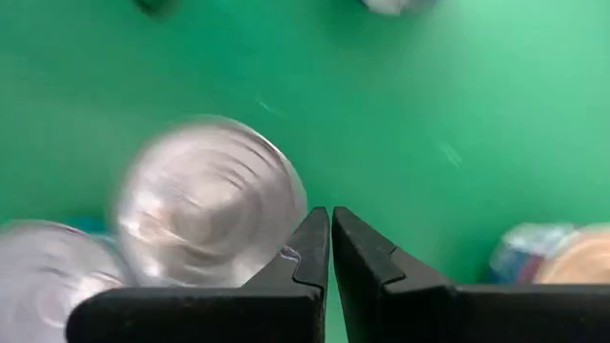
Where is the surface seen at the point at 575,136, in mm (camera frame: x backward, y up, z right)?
(-185, 21, 161)

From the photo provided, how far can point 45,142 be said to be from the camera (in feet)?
0.574

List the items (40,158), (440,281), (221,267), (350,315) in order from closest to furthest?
1. (440,281)
2. (350,315)
3. (221,267)
4. (40,158)

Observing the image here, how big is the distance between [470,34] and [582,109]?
0.264ft

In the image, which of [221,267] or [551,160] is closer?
[221,267]

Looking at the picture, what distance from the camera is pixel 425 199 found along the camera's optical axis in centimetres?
18.0

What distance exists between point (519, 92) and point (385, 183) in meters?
0.098

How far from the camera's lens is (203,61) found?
0.182 meters

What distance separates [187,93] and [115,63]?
0.045 m

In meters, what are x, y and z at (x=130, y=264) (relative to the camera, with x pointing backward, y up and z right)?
(-0.139, -0.041, -0.077)

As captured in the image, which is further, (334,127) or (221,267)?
(334,127)

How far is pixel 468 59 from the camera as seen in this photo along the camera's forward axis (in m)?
0.187

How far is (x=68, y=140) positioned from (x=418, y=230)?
20.4 centimetres

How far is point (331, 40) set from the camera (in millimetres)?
185

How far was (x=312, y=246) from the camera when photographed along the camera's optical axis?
7.5cm

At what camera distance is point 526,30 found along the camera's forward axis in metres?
0.189

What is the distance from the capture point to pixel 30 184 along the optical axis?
0.173 m

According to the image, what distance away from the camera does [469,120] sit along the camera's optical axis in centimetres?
18.4

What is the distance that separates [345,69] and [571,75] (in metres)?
0.138

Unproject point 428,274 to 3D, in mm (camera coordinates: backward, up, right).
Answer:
(-63, -21, 25)

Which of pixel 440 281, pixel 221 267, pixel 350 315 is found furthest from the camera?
pixel 221 267

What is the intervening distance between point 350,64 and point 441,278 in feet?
0.484

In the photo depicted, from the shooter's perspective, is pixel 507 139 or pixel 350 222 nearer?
pixel 350 222
